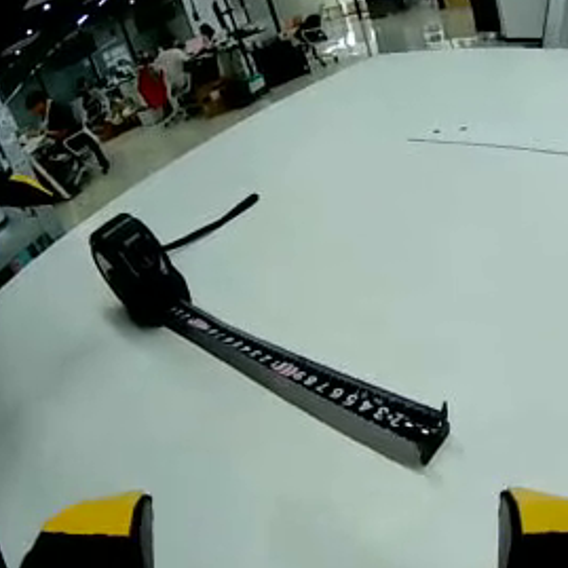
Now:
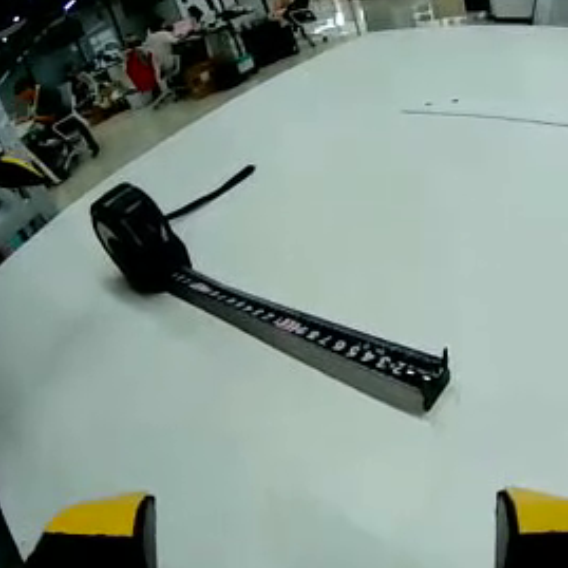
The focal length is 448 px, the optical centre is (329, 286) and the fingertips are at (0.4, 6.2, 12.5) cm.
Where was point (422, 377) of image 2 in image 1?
[420, 431]
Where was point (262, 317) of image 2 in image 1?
[260, 359]
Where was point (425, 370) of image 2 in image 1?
[423, 423]
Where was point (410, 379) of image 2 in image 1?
[408, 432]
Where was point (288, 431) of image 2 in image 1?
[283, 478]
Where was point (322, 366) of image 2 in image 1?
[319, 414]
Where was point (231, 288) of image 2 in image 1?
[229, 326]
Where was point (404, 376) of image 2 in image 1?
[402, 429]
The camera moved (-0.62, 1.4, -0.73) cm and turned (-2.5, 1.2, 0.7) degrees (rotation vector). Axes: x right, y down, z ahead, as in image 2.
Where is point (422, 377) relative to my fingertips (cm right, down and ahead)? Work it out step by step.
In image 1: (420, 431)
Lens distortion: too large to triangulate
Estimated depth ~ 21.3 cm
Right of the camera ~ 4.5 cm
Down from the camera ~ 4.5 cm
From the fingertips = (right, down, depth) - fingertips = (4.5, 4.5, 21.3) - (0.4, 6.2, 12.5) = (4.1, -1.7, 8.8) cm
Would closing now pinch that exact spot? no
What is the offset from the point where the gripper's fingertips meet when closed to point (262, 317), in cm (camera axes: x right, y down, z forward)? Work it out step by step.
In image 1: (260, 359)
Lens distortion: small
Without the rotation = (260, 359) rotated by (2.5, -1.2, -0.7) degrees = (252, 340)
Shift in y = 340 - 317 = 23 px
Pixels from centre = 340 - 286 = 54 px
Depth = (focal length * move down - pixels from centre * move ahead) / shift = (448 * 1.4 - 54 * (-0.73)) / 23 = (627.2 - (-39.42)) / 23 = 666.62 / 23 = 29.0 cm
Right of the camera = (x - centre x) * depth / focal length = (262 - 329) * 29.0 / 448 = -4.3 cm
Down from the camera = (y - centre y) * depth / focal length = (317 - 286) * 29.0 / 448 = 2.0 cm
From the fingertips = (right, down, depth) - fingertips = (-4.3, 2.0, 29.0) - (0.4, 6.2, 12.5) = (-4.7, -4.2, 16.5) cm
Would closing now pinch that exact spot? no
